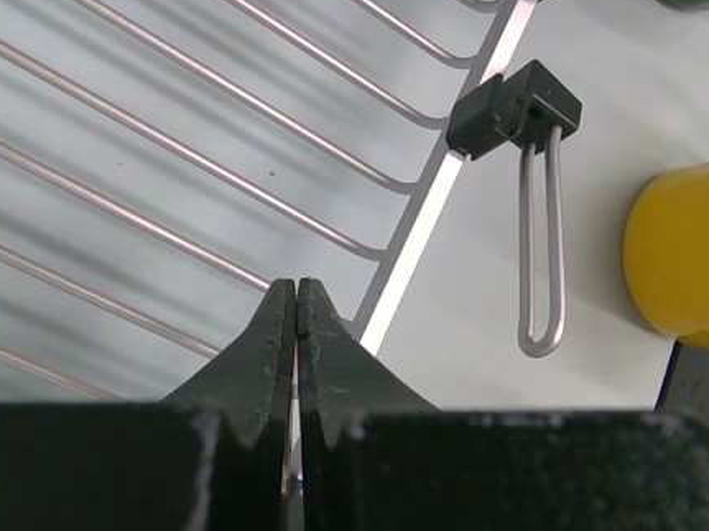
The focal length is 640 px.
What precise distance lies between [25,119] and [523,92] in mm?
152

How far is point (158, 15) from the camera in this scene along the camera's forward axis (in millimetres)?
210

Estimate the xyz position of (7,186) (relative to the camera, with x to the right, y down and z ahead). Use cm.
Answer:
(-10.8, -2.4, 19.1)

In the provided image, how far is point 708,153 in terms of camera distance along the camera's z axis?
0.330 meters

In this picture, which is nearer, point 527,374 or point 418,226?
point 418,226

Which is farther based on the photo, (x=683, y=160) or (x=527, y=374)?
(x=683, y=160)

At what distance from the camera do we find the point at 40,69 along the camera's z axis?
0.188 m

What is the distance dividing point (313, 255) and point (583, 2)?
17.5cm

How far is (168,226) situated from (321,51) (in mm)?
83

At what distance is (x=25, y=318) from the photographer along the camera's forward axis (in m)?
0.195

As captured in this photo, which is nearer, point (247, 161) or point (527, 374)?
point (247, 161)

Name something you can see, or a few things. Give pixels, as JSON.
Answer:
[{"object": "rack wires", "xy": [112, 112]}]

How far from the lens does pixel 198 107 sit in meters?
0.218

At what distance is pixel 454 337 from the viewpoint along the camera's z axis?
26.8cm

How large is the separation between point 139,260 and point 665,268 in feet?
0.710

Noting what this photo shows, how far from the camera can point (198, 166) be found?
21.2cm

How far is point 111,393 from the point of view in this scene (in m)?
0.207

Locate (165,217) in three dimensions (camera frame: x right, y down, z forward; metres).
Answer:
(-0.064, -0.016, 0.213)
